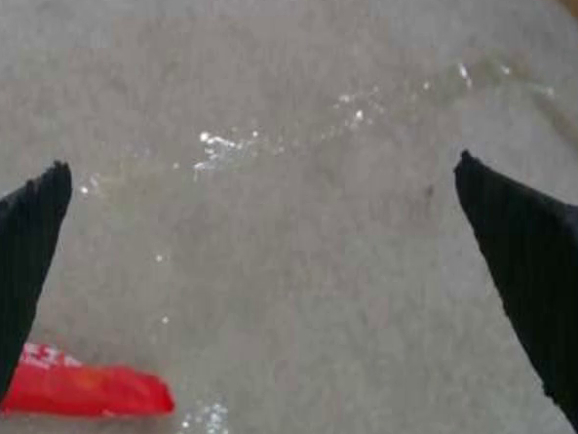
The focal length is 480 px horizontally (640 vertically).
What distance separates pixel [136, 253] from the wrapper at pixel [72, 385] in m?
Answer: 0.114
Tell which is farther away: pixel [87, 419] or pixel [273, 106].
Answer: pixel [273, 106]
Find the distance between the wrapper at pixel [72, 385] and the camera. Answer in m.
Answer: 0.318
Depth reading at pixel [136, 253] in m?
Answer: 0.411
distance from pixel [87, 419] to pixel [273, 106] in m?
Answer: 0.319
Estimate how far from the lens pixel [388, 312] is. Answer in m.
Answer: 0.481
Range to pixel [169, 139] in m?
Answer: 0.474
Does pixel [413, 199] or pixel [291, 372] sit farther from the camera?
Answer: pixel [413, 199]
